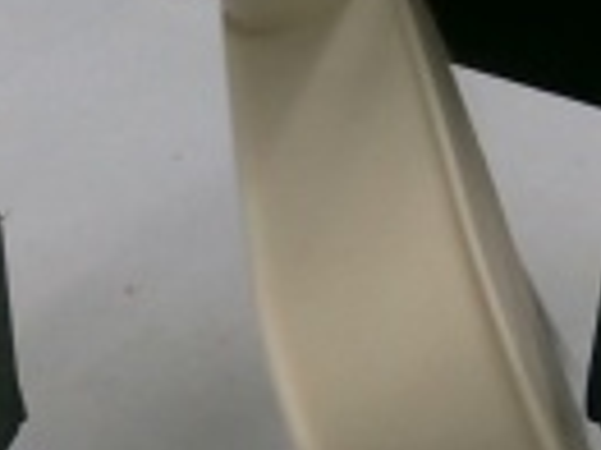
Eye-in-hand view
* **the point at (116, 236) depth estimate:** 0.33 meters
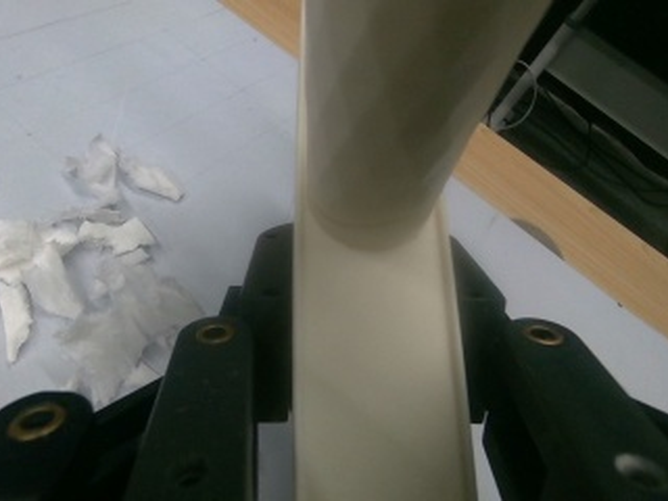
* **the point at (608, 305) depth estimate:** 0.24 meters
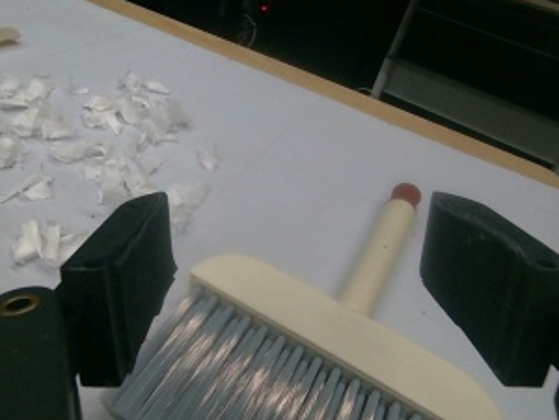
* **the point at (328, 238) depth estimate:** 0.28 meters
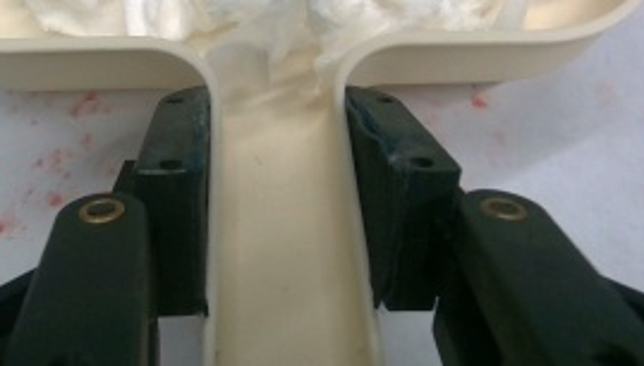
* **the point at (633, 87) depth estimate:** 0.15 meters
